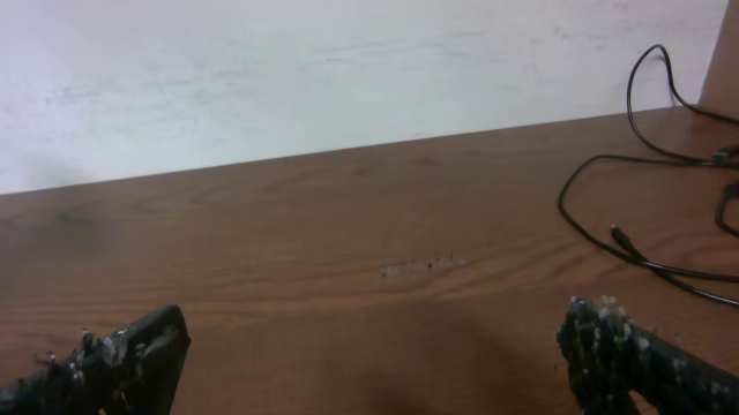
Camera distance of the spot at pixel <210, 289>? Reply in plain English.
Close to 36.6 centimeters.

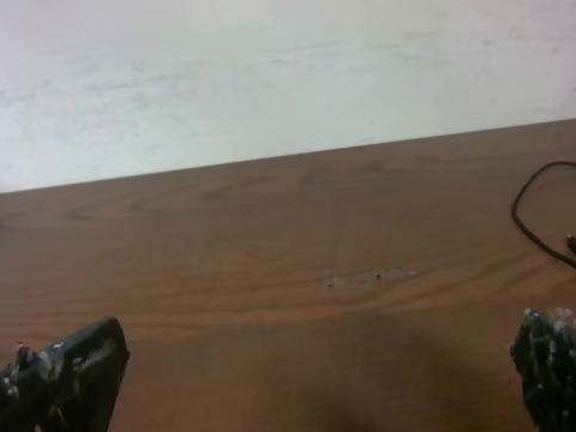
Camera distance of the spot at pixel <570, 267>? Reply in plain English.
Close to 31.8 centimeters.

